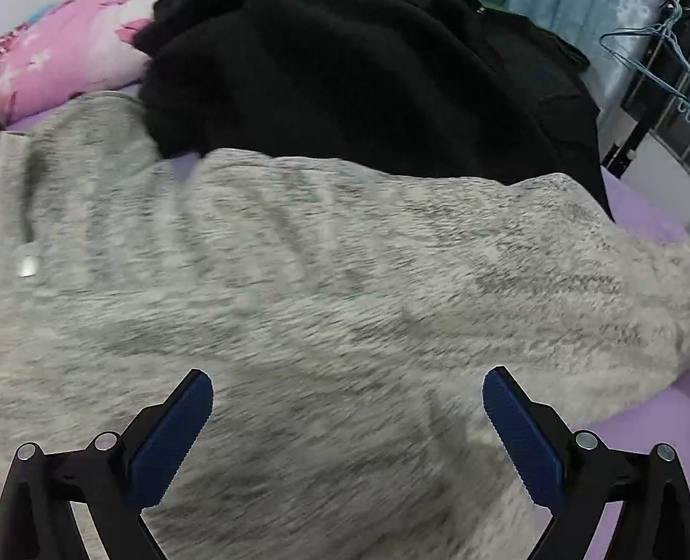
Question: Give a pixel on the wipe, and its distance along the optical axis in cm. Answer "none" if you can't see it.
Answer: none

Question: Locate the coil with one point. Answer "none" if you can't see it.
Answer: none

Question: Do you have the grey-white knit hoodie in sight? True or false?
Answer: True

